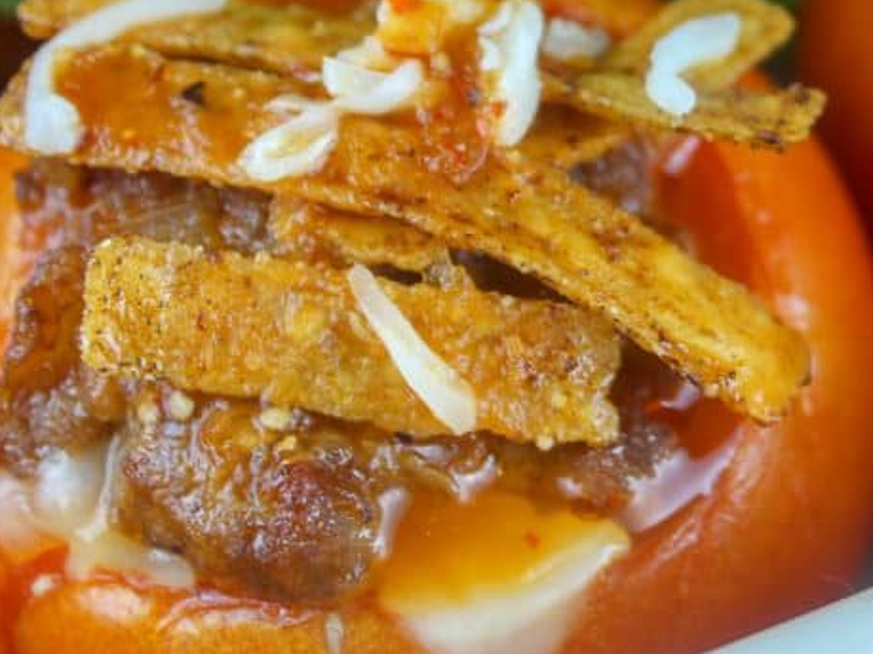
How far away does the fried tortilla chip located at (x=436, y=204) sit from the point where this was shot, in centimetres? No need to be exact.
Looks like 21cm.
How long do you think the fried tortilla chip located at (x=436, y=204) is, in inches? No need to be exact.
It comes to about 2in.
